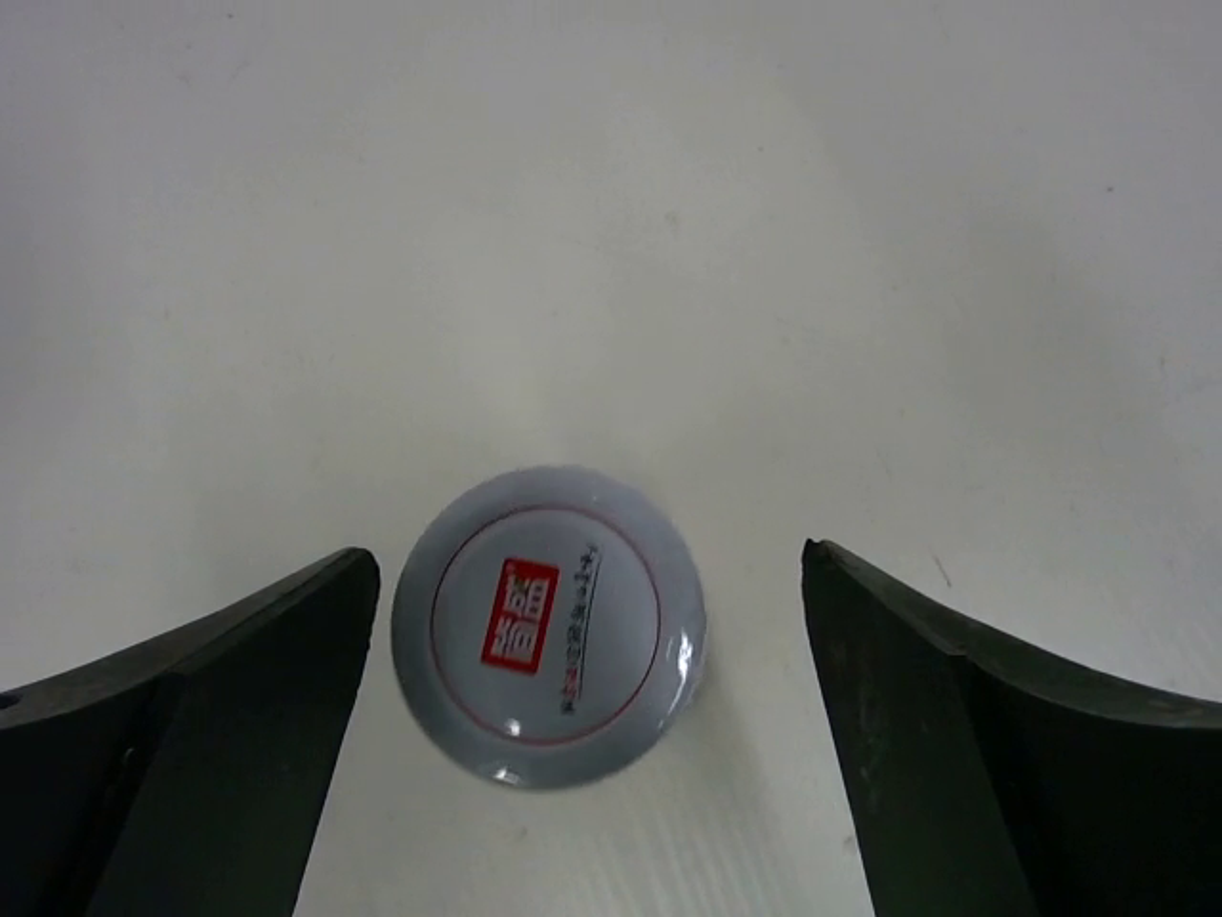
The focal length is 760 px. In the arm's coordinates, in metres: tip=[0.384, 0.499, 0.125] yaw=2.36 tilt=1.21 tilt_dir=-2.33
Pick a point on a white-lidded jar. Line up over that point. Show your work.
White-lidded jar: at (550, 623)
Spot straight below the gripper: (588, 561)
Error right in the image ≈ -0.006 m
Error up in the image ≈ -0.013 m
Image right, in the arm's axes = (cos(yaw), sin(yaw)) = (cos(2.36), sin(2.36)) = (-0.710, 0.704)
Image up, in the arm's axes = (-sin(yaw), cos(yaw)) = (-0.704, -0.710)
Move = error right × image right + error up × image up = -0.006 × (-0.710, 0.704) + (-0.013) × (-0.704, -0.710) = (0.013, 0.005) m
New position = tip + move = (0.384, 0.499) + (0.013, 0.005) = (0.397, 0.504) m
Length of the move = √(0.013² + 0.005²) = 0.014 m
Already lined up (within 0.02 m)? 0.014 < 0.02, so yes
